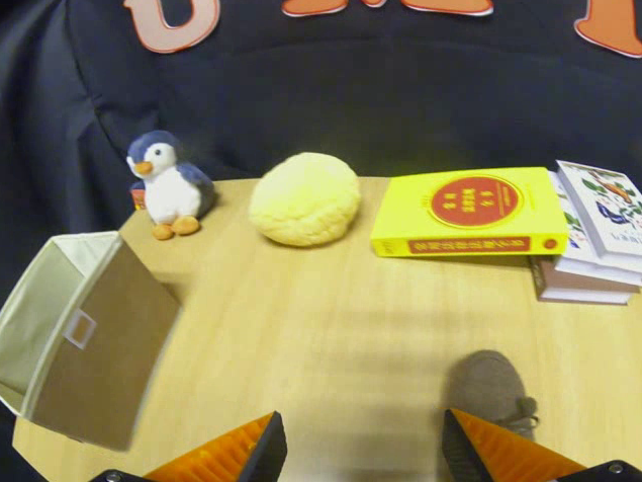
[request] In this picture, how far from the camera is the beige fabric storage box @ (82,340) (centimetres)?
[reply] 27.2
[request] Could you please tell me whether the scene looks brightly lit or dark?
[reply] Brightly lit.
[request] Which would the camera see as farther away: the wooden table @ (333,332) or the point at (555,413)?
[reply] wooden table @ (333,332)
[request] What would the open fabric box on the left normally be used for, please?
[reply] It is normally used for storing and organising household items.
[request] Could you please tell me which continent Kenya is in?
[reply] Africa.
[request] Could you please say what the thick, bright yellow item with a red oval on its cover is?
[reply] It is a thick book.
